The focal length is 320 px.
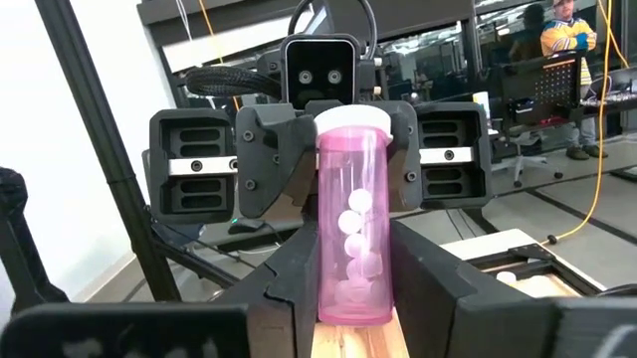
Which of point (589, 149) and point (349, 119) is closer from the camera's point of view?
point (349, 119)

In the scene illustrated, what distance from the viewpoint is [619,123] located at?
3.613 metres

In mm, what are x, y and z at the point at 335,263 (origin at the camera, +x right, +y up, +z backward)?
(3, -24, -92)

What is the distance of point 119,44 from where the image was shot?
2850 mm

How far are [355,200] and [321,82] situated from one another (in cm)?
11.9

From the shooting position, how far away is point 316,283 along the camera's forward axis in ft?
0.285

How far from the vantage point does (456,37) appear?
11.156ft

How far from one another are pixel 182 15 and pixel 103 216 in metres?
2.001

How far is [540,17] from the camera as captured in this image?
3.039 metres

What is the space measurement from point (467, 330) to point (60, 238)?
124.78 inches

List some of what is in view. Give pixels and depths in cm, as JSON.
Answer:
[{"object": "pink bottle", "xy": [353, 239], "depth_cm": 9.3}]

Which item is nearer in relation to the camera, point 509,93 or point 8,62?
point 509,93

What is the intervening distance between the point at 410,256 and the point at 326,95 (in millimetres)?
138

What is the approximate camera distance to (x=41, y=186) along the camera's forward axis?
233.6 cm

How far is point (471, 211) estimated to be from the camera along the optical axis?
110.63 inches

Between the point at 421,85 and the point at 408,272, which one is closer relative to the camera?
the point at 408,272

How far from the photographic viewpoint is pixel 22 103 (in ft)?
7.496

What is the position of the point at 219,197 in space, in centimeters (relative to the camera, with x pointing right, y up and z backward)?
(-6.1, -1.1, -18.5)
